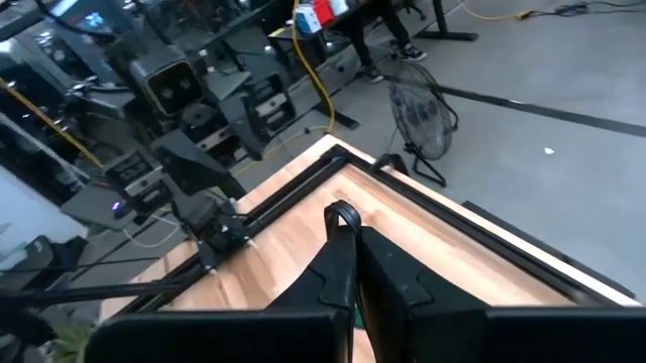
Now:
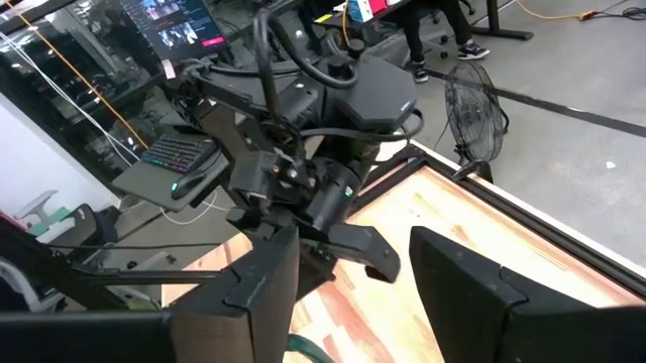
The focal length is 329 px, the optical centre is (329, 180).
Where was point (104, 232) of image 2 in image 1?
[62, 262]
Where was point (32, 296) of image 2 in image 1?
out of view
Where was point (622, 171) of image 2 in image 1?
[559, 156]
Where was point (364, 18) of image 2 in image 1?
[313, 29]
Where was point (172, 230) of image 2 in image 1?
[141, 253]
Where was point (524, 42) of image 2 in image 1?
[471, 43]
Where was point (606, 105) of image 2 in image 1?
[543, 96]
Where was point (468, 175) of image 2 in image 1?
[382, 168]
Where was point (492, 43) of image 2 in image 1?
[441, 46]
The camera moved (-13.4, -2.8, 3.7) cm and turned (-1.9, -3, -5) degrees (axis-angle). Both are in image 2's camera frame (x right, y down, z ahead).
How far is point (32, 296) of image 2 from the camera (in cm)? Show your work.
In image 1: out of view, so can't triangulate
Depth ≈ 165.6 cm
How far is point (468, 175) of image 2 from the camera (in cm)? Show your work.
In image 1: (382, 168)
Lens distortion: small
Corrected for the turn = (382, 168) rotated by (1.9, 3, 5) degrees = (401, 162)
Parallax in x = 401 - 468 = -67 px
Pixels from centre = 401 - 329 = 72 px
Depth = (focal length · move right - pixels from centre · move ahead) / parallax = (329 · (-13.4) - 72 · 3.7) / (-67) = (-4408.6 - 266.4) / (-67) = -4675 / (-67) = 69.8 cm
